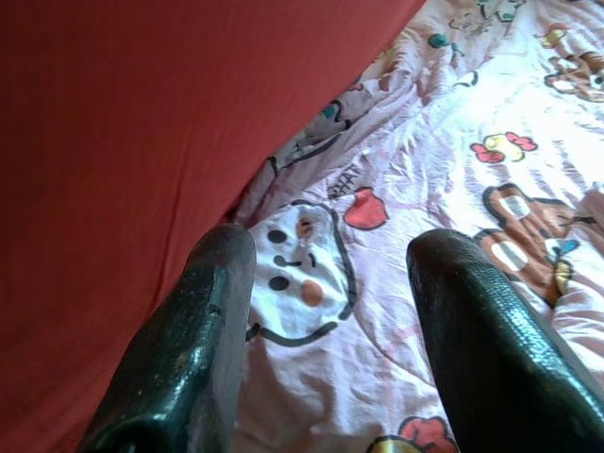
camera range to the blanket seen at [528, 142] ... 23.9 inches
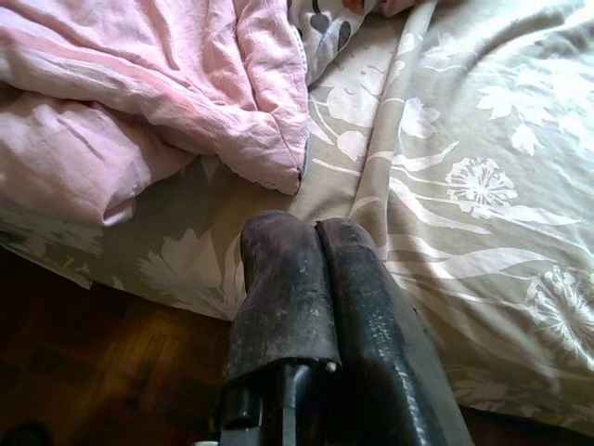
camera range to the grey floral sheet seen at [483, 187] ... 11.8 inches
